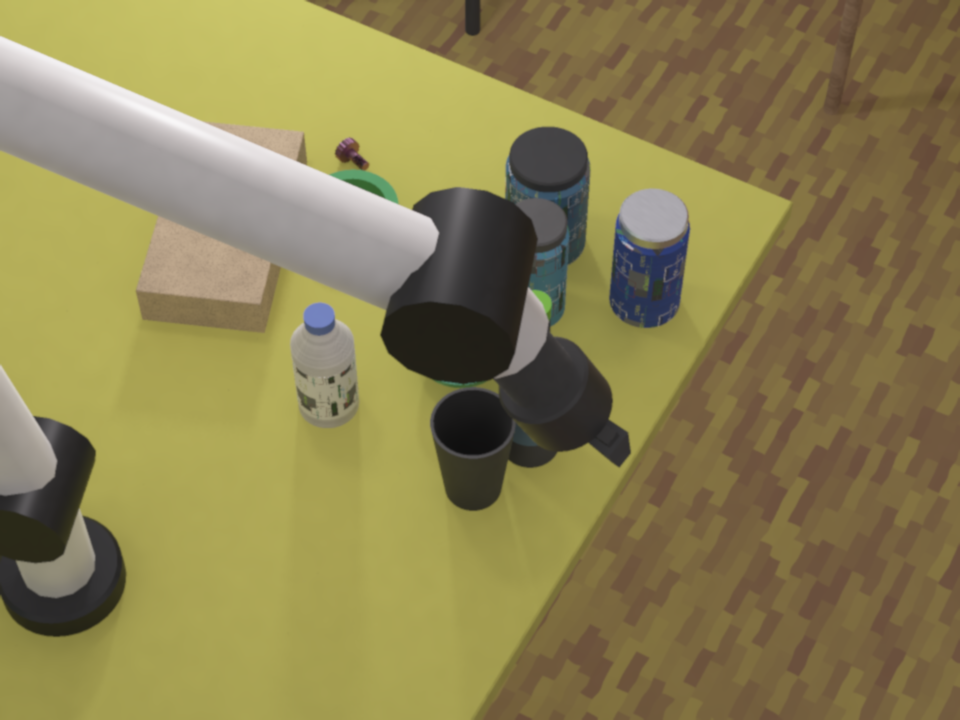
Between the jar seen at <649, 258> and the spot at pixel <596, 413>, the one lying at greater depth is the jar seen at <649, 258>.
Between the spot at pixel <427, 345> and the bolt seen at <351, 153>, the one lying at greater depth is the bolt seen at <351, 153>.
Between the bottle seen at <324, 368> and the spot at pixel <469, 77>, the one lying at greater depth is the spot at pixel <469, 77>.
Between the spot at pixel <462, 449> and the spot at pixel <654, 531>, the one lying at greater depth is the spot at pixel <654, 531>.
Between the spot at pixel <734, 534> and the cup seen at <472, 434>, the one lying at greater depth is the spot at pixel <734, 534>.
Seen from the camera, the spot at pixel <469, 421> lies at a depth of 1.88 meters.
